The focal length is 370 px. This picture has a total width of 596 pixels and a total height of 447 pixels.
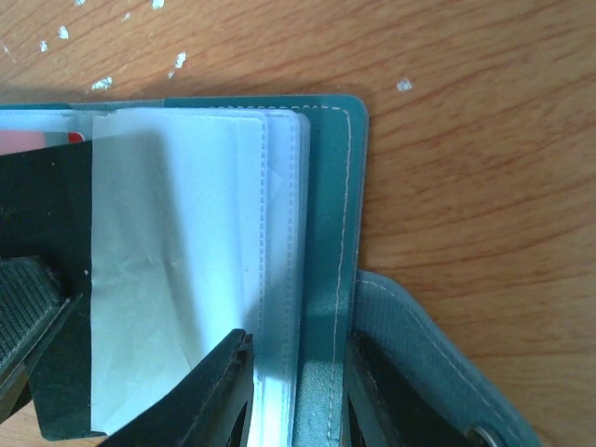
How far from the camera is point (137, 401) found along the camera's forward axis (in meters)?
0.11

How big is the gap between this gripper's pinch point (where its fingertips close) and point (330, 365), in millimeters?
8

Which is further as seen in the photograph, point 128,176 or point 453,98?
point 128,176

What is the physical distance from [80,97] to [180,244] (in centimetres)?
7.2

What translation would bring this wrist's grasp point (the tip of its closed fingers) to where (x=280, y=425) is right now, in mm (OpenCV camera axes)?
(-6, 22, 1)

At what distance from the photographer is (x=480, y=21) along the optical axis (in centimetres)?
7.0

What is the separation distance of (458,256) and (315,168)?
3.8cm

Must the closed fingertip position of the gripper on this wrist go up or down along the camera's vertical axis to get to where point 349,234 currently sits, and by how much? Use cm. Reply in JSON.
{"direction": "up", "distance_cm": 3.0}

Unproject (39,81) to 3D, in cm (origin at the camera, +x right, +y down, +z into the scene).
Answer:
(-9.6, -5.2, 13.4)

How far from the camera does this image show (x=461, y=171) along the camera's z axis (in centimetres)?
7.7

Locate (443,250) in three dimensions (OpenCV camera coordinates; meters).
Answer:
(0.033, 0.007, 0.081)

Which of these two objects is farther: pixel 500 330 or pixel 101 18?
pixel 101 18

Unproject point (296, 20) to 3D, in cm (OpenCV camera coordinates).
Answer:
(0.0, -4.8, 8.6)

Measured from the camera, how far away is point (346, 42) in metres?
0.08

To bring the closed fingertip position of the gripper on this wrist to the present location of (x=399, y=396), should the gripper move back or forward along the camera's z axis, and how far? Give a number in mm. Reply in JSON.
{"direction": "back", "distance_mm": 36}

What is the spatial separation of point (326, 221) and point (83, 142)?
0.230 ft

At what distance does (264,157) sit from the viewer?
0.278ft

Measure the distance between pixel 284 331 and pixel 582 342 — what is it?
6.4cm

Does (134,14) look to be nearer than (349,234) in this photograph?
No

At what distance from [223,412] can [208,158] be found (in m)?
0.06

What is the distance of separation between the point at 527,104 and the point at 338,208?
4.3cm

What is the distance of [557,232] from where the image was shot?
7.1cm

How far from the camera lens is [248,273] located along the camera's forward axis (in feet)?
0.30

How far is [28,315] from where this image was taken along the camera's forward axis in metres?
0.10

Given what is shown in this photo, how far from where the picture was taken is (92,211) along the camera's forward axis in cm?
10.1
